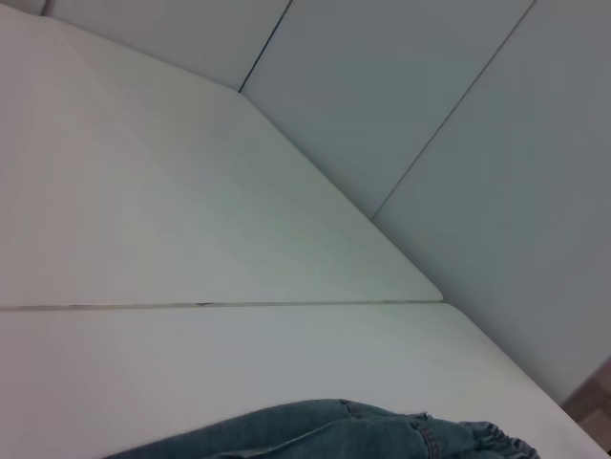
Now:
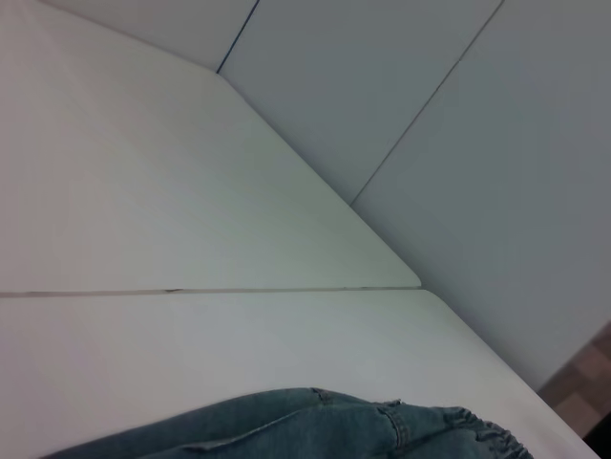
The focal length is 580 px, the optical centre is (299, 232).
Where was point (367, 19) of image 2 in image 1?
[386, 38]
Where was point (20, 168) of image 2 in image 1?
[58, 187]
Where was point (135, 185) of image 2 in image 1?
[164, 201]
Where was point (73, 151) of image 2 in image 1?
[106, 170]
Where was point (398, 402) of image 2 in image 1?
[425, 414]
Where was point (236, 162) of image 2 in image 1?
[259, 178]
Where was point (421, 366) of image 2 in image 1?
[445, 380]
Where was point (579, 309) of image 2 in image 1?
[602, 323]
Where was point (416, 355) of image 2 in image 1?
[440, 368]
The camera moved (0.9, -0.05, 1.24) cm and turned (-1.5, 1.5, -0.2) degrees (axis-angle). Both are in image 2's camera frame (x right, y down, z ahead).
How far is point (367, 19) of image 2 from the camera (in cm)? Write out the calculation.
Same point in image 1: (386, 38)
Lens distortion: small
With the camera's turn undone = (386, 38) rotated by (1.5, -1.5, 0.2) degrees = (372, 22)
Parallax in x = 372 - 367 = 5 px, too small to triangulate
Depth by eye: about 95.0 cm
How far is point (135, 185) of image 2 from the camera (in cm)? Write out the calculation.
Same point in image 1: (164, 201)
Lens distortion: small
With the camera's turn undone = (164, 201) rotated by (1.5, -1.5, 0.2) degrees = (148, 185)
Parallax in x = 148 - 135 = 13 px
Pixels from centre = 148 - 299 = -151 px
Depth = (focal length * move right - pixels from centre * move ahead) / parallax = (580 * 0.9 - (-151) * 1.24) / 13 = (522 - (-187.24)) / 13 = 709.24 / 13 = 54.6 cm
